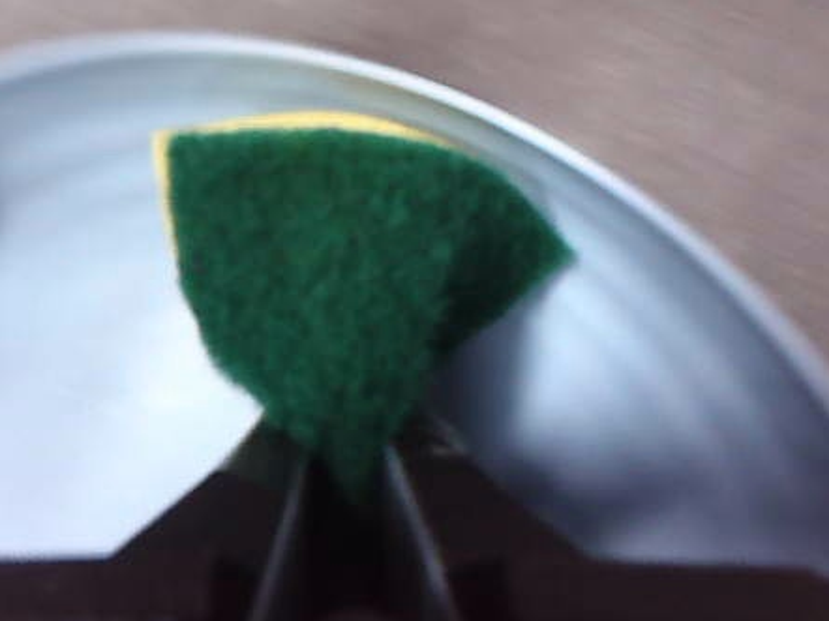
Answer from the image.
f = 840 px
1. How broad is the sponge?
The breadth of the sponge is about 4.7 cm.
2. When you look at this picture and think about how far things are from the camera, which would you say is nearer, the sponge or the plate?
In the depth comparison of the sponge and the plate, the closer one is the sponge.
